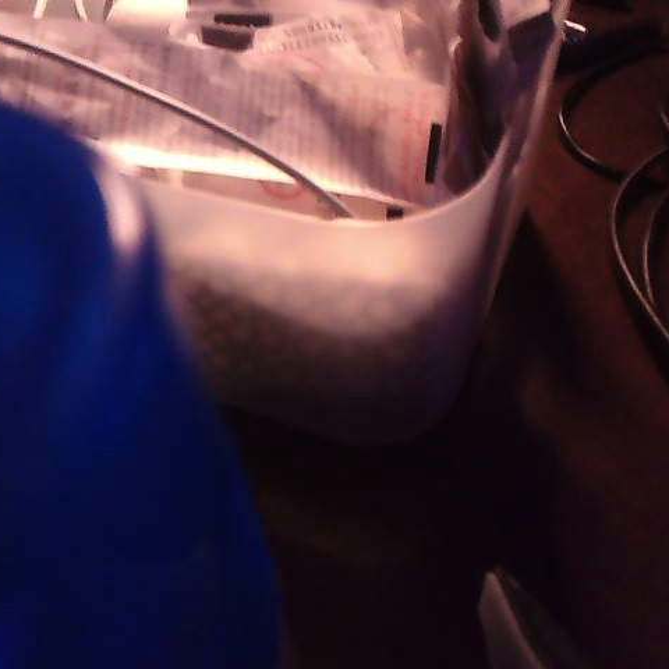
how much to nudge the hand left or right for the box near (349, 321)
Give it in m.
0.019 m to the right
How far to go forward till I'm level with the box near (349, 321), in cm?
about 6.7 cm
